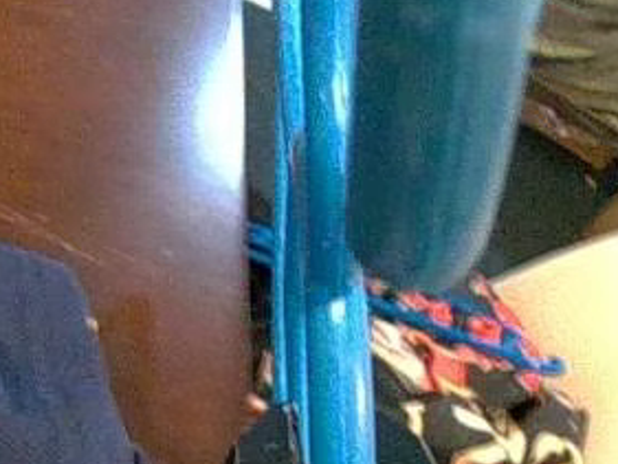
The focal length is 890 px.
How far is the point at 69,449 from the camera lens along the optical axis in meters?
0.193

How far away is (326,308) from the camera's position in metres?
0.080

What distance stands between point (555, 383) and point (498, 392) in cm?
6.7

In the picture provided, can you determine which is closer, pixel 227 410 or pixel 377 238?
pixel 377 238

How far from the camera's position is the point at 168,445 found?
24.0 centimetres

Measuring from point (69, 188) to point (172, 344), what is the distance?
0.212ft

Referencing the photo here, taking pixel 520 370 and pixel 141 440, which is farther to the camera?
pixel 520 370

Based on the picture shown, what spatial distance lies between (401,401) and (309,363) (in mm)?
381

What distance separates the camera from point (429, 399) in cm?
45.5

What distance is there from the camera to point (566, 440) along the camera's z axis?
48.9cm

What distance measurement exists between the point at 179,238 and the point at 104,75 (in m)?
0.077

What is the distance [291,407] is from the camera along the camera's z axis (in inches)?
3.81

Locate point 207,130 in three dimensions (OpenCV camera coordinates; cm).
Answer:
(-3.8, -3.7, 33.4)

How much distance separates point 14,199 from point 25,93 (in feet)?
0.163

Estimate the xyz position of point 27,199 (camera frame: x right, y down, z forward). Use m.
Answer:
(-0.088, -0.010, 0.277)

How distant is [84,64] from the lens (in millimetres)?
330

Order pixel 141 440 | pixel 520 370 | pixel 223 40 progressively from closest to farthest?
pixel 141 440, pixel 223 40, pixel 520 370

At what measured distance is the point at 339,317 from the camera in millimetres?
80

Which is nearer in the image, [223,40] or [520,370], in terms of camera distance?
[223,40]

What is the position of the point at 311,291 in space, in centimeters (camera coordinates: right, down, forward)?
(0.0, 0.5, 8.1)

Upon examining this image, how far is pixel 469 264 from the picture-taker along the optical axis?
0.064 m

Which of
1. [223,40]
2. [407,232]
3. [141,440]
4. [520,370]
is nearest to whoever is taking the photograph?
[407,232]

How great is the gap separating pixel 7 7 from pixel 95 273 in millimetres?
124
